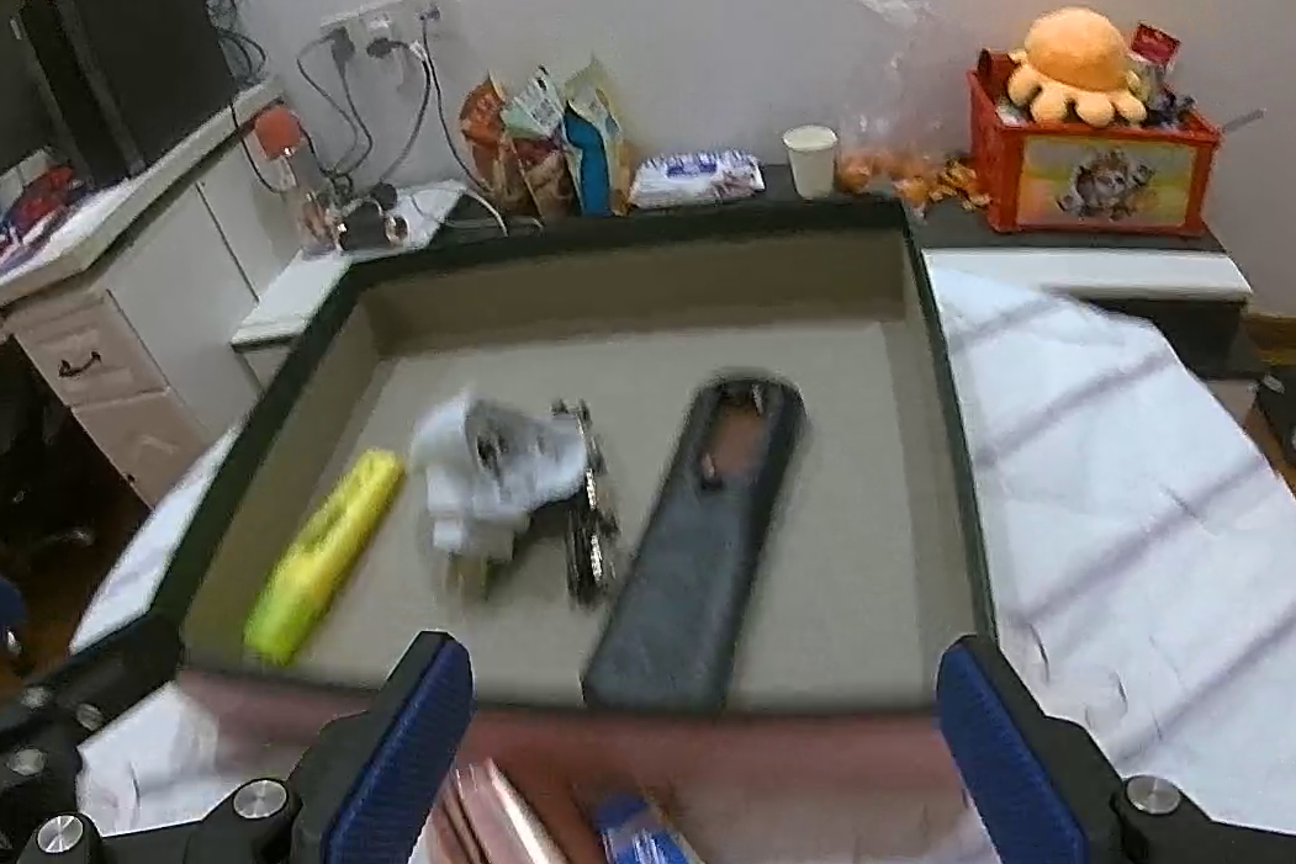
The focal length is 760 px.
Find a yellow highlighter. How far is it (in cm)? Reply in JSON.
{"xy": [323, 556], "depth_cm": 27.5}
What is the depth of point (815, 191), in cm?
105.5
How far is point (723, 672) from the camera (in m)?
0.228
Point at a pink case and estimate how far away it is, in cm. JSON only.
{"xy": [500, 852], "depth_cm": 17.1}
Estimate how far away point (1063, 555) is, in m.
0.244
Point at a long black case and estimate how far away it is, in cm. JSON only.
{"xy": [703, 544], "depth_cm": 25.5}
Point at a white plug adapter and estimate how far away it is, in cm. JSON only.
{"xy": [493, 470], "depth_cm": 26.2}
